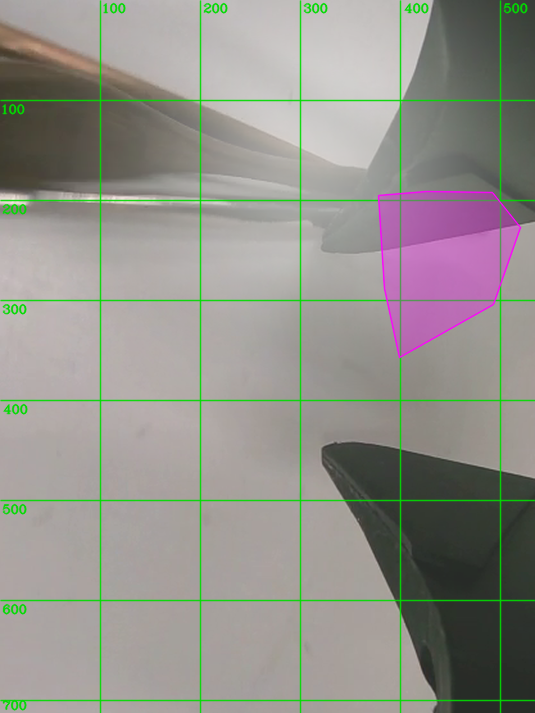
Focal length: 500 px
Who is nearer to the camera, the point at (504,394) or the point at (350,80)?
the point at (350,80)

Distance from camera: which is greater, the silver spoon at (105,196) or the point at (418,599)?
the silver spoon at (105,196)

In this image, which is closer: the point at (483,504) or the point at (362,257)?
the point at (483,504)

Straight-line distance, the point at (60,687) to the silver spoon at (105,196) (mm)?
approximately 137 millimeters

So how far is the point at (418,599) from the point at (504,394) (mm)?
approximately 123 millimeters

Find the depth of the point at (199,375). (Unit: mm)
approximately 142 millimeters

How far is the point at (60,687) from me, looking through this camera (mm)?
approximately 147 millimeters

